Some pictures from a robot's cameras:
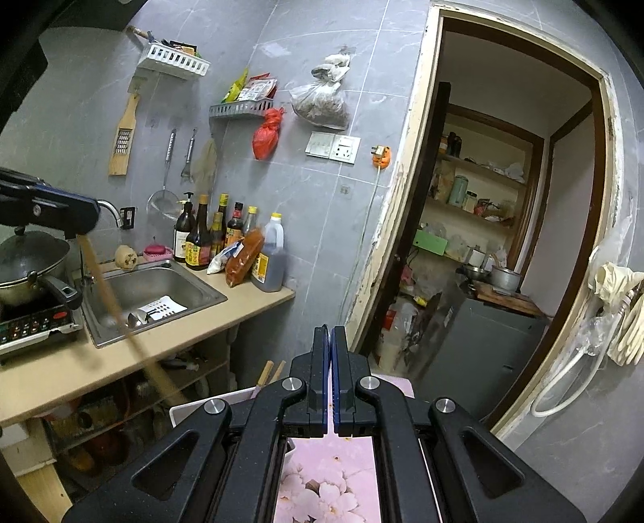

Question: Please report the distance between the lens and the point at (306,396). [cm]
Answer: That's 7.7 centimetres.

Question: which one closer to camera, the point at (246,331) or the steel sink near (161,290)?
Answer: That would be the steel sink near (161,290).

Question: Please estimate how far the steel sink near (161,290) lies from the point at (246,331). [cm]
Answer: Close to 40.9 centimetres.

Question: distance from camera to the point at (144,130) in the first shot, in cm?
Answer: 58.8 centimetres, roughly.

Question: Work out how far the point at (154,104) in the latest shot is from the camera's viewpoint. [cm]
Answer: It's about 56.5 centimetres away.

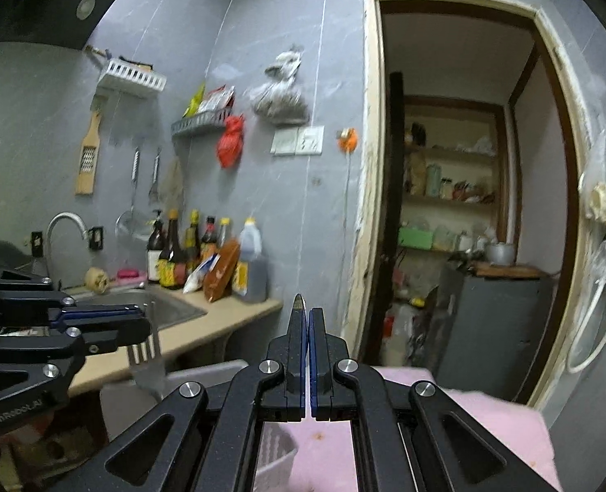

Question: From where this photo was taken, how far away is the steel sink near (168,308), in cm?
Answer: About 65.2 centimetres.

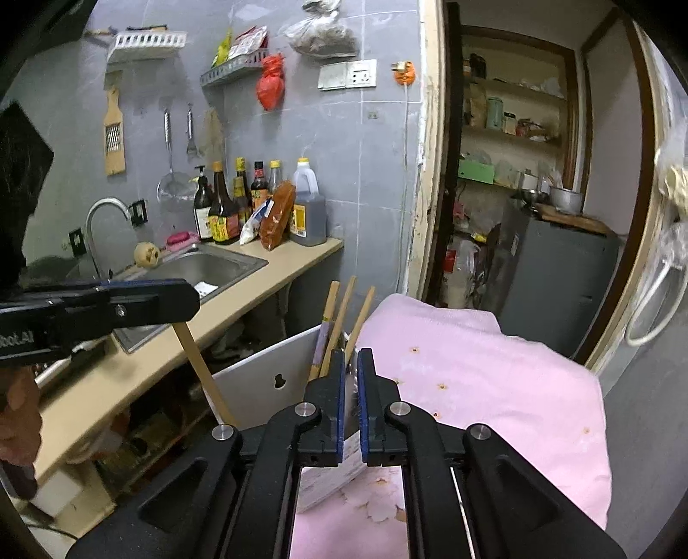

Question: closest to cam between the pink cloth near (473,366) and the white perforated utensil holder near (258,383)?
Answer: The white perforated utensil holder is closer.

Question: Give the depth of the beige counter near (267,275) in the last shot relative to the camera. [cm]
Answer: About 61.1 centimetres from the camera.

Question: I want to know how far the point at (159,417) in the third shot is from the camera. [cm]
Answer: Estimated at 51.6 centimetres.

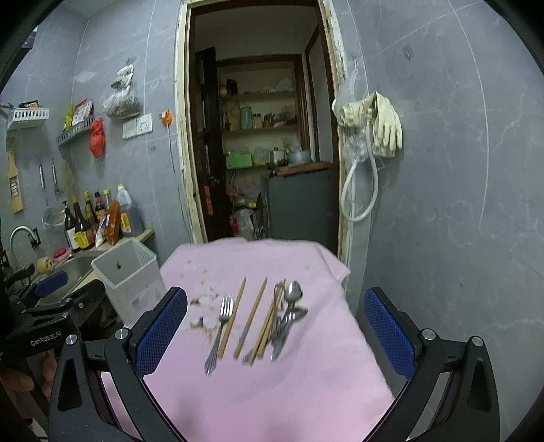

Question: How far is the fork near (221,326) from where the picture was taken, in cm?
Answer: The fork near (221,326) sits about 36.1 centimetres away.

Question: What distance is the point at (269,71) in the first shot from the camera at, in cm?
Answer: 75.0 centimetres, roughly.

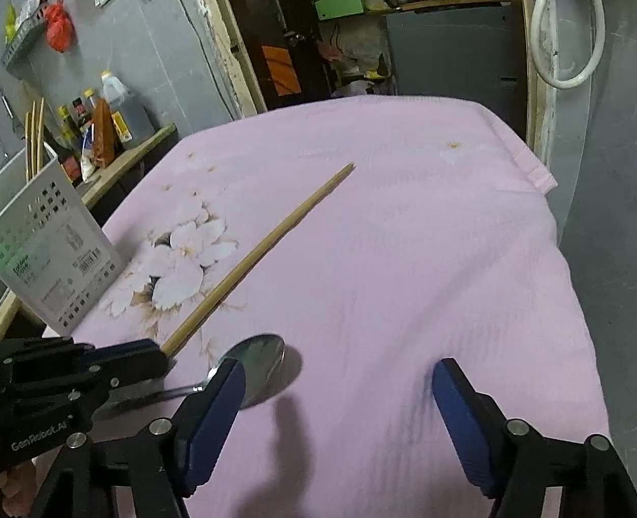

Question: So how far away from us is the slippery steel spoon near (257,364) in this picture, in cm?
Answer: It's 13.9 centimetres away.

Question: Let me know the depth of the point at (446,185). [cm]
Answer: I'd estimate 22.4 centimetres.

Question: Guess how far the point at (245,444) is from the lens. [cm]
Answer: Close to 12.7 centimetres.

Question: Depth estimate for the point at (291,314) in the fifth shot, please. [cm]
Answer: I'd say 17.6 centimetres.

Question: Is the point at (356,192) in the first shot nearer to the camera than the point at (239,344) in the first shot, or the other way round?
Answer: That's the point at (356,192) in the first shot.

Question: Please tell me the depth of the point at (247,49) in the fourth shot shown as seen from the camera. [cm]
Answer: Estimated at 154.7 centimetres.

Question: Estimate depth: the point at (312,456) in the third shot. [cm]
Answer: Approximately 6.6 centimetres.

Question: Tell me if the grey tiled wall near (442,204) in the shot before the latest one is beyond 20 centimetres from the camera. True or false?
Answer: True

